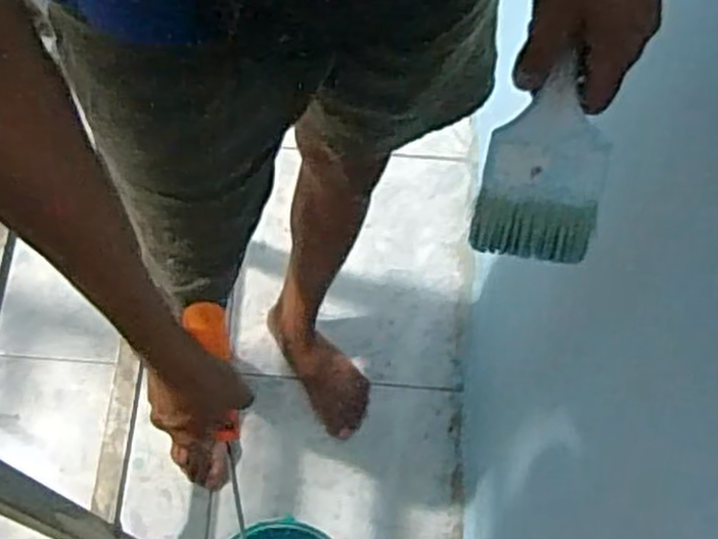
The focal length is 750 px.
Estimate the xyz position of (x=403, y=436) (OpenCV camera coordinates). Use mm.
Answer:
(65, 254, 1116)

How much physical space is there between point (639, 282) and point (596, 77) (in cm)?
29.2

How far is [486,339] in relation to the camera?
1.12 metres

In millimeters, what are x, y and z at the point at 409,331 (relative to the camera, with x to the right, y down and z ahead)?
(76, 104, 1191)

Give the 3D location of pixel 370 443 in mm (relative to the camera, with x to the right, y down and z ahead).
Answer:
(16, 263, 1103)

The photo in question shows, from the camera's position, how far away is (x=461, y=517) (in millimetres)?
1064

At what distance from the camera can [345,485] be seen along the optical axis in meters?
1.07

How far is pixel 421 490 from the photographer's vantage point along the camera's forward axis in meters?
1.08

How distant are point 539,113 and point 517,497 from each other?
0.54m

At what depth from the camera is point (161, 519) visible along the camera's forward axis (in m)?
1.01

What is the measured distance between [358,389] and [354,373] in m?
0.02

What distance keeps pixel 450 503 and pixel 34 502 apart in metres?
0.62

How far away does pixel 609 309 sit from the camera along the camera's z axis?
0.76 metres

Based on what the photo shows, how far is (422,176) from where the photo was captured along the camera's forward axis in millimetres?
1303

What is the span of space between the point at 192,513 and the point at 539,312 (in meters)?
0.55

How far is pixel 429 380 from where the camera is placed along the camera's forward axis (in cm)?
115.9

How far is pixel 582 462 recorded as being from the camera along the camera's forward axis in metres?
0.74
